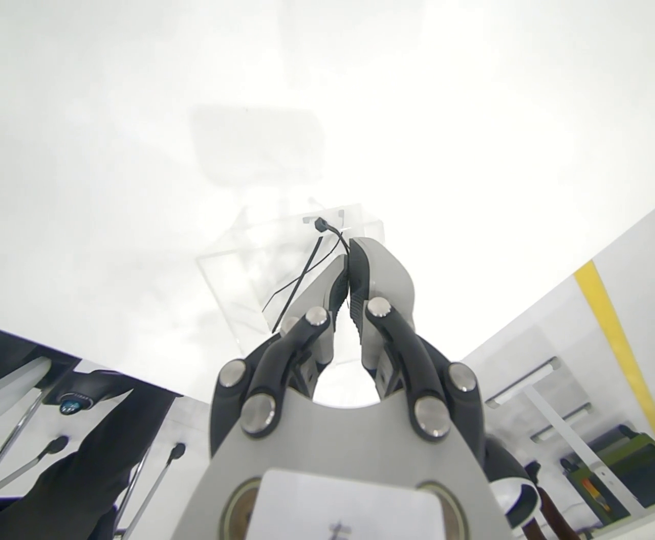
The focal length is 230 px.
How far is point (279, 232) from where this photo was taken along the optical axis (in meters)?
0.153

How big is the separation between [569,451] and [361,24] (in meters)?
3.156

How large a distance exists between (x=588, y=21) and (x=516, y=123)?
2.37 inches

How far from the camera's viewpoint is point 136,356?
0.176m

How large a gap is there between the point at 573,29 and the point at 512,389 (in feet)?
6.037

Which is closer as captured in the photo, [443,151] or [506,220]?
[443,151]

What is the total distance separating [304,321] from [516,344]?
1.614 m

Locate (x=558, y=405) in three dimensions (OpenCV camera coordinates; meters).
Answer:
(1.475, 1.073, 1.594)

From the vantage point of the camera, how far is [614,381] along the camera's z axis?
1578mm

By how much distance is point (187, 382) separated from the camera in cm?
19.4

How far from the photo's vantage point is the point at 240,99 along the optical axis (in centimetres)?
12.1

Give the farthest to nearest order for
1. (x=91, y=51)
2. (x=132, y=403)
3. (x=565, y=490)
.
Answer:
(x=565, y=490) > (x=132, y=403) > (x=91, y=51)

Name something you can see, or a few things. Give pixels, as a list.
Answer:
- clear box-like container (239, 287)
- thin black plastic zip tie (320, 225)

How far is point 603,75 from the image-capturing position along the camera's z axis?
0.141m

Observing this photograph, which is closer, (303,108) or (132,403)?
(303,108)

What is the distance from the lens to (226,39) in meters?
0.110

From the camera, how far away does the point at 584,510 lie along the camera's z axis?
2307 mm

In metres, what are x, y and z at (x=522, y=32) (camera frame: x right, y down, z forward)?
(0.097, -0.121, 0.126)
